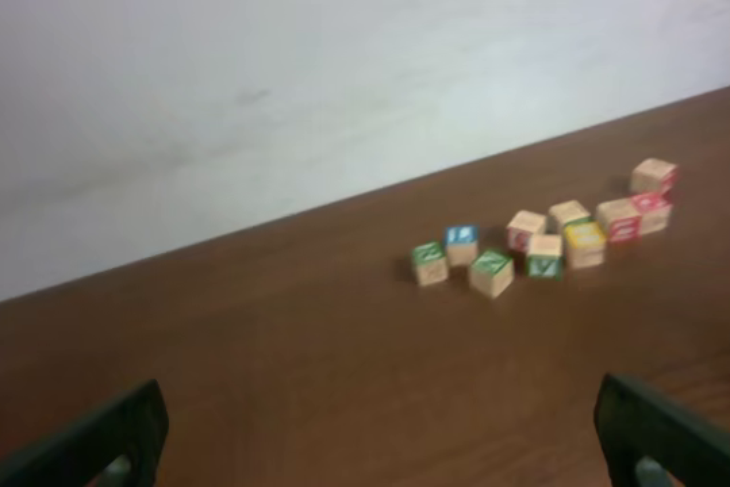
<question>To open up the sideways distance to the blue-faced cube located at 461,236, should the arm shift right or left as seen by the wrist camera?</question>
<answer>Left.</answer>
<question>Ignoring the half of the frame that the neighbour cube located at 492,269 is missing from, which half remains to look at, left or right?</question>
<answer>Right.</answer>
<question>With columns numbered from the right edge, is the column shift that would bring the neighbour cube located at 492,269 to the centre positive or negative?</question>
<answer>Positive.</answer>
